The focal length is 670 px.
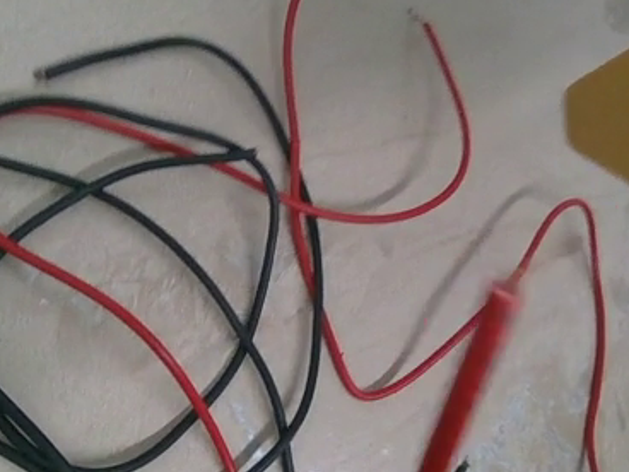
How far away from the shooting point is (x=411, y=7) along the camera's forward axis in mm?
292

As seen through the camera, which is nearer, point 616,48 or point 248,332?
point 248,332

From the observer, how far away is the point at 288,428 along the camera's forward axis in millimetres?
206

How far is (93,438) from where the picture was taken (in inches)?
6.95

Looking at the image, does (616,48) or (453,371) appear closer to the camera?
(453,371)

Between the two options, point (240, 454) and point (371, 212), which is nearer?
point (240, 454)

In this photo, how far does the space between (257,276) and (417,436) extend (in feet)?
0.273

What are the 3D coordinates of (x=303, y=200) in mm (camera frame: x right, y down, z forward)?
(-4, -12, 235)

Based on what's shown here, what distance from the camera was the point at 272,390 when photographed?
0.205 m

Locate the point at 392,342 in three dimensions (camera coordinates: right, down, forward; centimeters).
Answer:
(2.8, 3.9, 24.1)

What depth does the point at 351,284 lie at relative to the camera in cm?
23.8

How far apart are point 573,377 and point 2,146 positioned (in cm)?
24.2

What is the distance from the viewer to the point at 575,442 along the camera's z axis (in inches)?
11.05

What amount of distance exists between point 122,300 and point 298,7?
13.3 centimetres

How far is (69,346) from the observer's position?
18.0cm

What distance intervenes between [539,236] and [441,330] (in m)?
0.059

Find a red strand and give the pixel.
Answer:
(441,445)

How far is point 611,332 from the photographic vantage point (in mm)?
312
